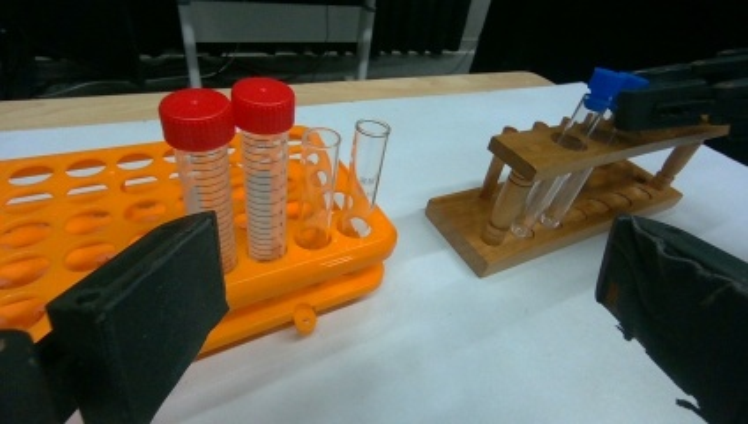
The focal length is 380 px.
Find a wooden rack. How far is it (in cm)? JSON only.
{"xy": [471, 216], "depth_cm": 27.1}
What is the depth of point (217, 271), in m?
0.08
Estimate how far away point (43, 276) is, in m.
0.15
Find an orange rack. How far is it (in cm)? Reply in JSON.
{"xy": [83, 198], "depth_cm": 18.3}
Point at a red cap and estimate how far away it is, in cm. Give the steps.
Location: (196, 115)
Endpoints: (163, 126), (232, 112)
Size in the image = sqrt((232 - 163)^2 + (126 - 112)^2) = 70 px
Actual size ≈ 2.0 cm
Distance from the camera = focal length * actual size / size in the image = 380 * 2.0 / 70 = 10.9 cm
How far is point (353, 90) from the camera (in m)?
0.49
